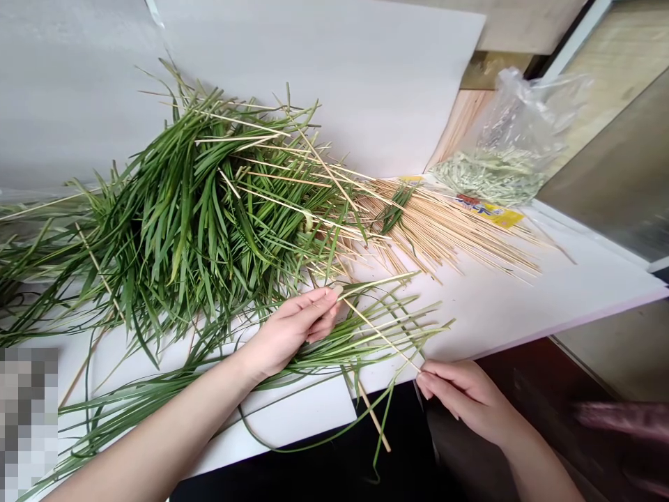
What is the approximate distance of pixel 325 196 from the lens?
1.159 ft

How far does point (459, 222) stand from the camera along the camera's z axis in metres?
0.448

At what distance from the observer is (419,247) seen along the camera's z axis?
40.7 cm

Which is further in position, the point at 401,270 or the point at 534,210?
the point at 534,210

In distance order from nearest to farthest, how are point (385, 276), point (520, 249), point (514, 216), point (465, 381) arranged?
1. point (465, 381)
2. point (385, 276)
3. point (520, 249)
4. point (514, 216)

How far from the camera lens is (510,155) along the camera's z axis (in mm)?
437

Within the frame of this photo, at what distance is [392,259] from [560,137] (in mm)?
425

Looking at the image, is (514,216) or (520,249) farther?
(514,216)

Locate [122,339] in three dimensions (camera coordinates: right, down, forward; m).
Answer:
(-0.260, 0.145, 0.288)

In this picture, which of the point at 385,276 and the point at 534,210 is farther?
the point at 534,210

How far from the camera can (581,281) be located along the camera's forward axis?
34.7cm

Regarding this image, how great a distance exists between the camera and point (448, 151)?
0.594 metres

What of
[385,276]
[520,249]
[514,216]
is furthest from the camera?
[514,216]

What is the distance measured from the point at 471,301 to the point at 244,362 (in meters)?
0.312

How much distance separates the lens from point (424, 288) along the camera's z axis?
1.116ft

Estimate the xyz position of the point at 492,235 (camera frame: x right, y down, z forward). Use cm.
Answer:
(31.6, -4.2, 42.4)

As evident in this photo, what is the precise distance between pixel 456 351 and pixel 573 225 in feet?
1.564

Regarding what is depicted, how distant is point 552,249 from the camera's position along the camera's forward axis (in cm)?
39.9

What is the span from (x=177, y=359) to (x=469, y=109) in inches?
32.07

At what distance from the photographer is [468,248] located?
40.2 cm

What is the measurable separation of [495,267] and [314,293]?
32.7cm

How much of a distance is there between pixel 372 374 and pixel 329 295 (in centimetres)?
13.8

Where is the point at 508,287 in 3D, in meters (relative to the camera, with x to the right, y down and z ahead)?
(0.282, 0.079, 0.339)
